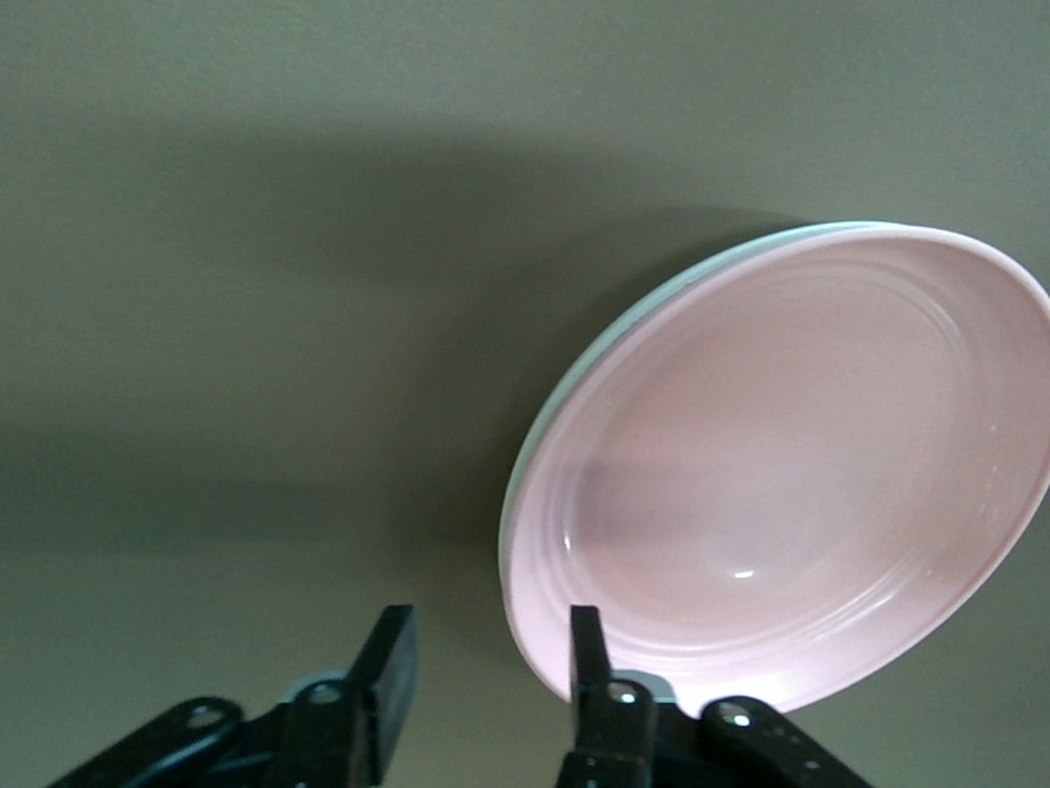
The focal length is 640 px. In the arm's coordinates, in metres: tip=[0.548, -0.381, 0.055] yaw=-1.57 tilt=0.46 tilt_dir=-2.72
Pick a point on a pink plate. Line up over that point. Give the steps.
Pink plate: at (781, 468)
Spot straight below the gripper: (464, 507)
Gap right in the picture ~ 0.111 m
Gap up in the picture ~ 0.004 m
Picture right, in the arm's axes = (cos(yaw), sin(yaw)) = (cos(-1.57), sin(-1.57)) = (0.001, -1.000)
Picture up, in the arm's axes = (-sin(yaw), cos(yaw)) = (1.000, 0.001)
Move = gap right * picture right + gap up * picture up = 0.111 * (0.001, -1.000) + 0.004 * (1.000, 0.001) = (0.004, -0.111) m
Target = tip + move = (0.548, -0.381) + (0.004, -0.111) = (0.552, -0.492) m
Distance to move = sqrt(0.004**2 + (-0.111)**2) = 0.111 m
Already lined up (within 0.02 m)? 0.111 >= 0.02, so no
